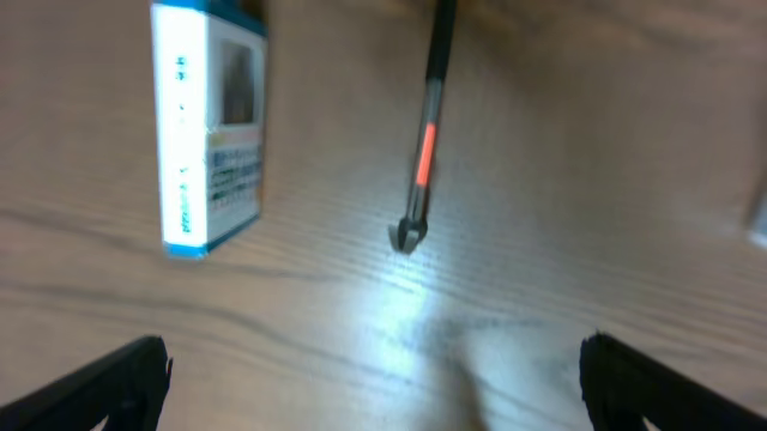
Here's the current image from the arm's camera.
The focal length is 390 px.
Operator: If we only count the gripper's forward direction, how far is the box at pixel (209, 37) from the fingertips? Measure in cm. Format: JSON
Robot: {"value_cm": 13.3}
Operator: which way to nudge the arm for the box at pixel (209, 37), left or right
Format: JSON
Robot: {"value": "left"}
